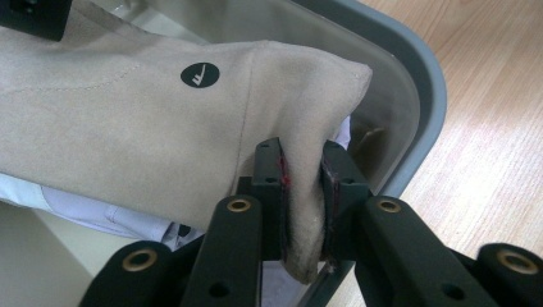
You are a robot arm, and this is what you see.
Tell me the distance from the camera to the surface at (473, 251). I need it in m. Answer: 0.158 meters
I'd like to know the distance between the surface at (395, 47) and the surface at (35, 24). I need it in m. Answer: 0.125 meters
Would you say the surface at (170, 15) is behind the surface at (469, 218), depth-wise, from the camera's view? Answer: Yep
Distance from the surface at (170, 15) to the surface at (124, 219)? I need it in m. Answer: 0.181 meters
